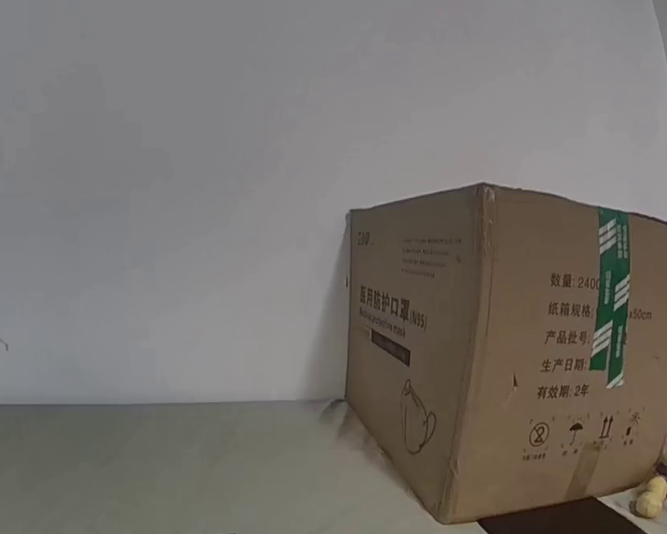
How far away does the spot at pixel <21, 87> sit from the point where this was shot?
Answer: approximately 93.2 cm
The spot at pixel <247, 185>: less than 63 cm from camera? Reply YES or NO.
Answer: NO
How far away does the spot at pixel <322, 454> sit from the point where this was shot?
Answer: approximately 82.5 cm
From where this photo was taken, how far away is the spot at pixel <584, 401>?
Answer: approximately 65.2 cm
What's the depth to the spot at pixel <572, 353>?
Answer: approximately 63.7 cm
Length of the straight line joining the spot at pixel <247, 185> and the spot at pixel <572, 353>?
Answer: approximately 81.0 cm
